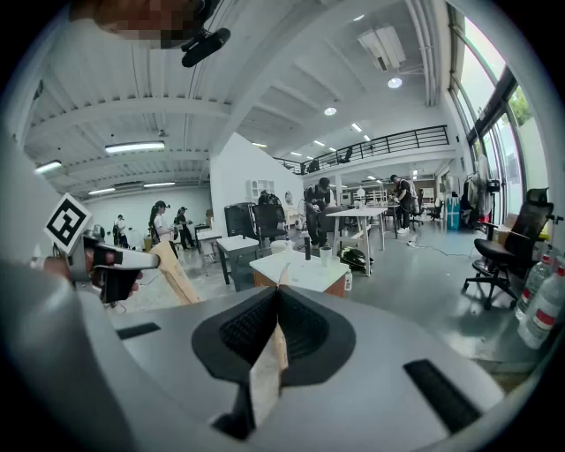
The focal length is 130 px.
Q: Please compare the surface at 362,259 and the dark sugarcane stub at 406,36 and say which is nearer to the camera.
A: Not visible
